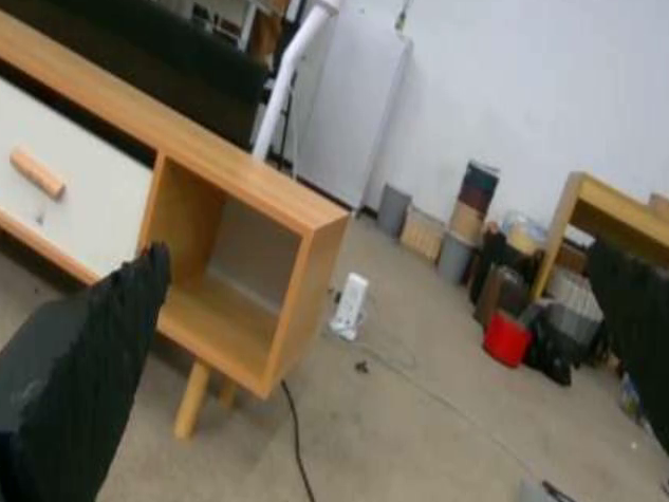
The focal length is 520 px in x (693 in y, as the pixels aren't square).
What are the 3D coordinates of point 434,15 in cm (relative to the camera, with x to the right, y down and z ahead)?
(73.8, -129.3, 378.6)

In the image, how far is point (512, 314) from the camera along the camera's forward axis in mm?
2512

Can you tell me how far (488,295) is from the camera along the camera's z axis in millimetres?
2745

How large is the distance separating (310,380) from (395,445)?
0.26m

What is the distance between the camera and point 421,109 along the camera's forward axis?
12.778 ft

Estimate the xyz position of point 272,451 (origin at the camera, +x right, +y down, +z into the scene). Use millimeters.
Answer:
(-130, 317, 1071)

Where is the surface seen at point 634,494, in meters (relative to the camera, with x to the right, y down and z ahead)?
(1.050, 0.639, 1.760)

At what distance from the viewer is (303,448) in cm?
112.5

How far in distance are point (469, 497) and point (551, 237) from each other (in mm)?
1931

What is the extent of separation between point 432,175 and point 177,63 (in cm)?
291.4

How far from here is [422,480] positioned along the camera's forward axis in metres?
1.23

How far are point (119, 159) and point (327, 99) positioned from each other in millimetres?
2916

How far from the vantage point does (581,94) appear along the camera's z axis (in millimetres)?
3635

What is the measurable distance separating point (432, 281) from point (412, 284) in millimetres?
315

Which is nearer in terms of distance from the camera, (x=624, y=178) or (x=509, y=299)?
(x=509, y=299)

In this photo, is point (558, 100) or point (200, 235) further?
point (558, 100)

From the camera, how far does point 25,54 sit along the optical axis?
3.307 feet

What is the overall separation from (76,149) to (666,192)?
3.85 meters

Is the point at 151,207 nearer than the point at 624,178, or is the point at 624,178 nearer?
the point at 151,207

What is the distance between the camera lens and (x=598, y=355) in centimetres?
309.9

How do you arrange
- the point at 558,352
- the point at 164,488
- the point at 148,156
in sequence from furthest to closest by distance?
the point at 558,352 > the point at 148,156 > the point at 164,488

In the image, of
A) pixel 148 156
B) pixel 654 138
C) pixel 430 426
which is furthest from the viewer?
pixel 654 138

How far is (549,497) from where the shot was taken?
4.459ft
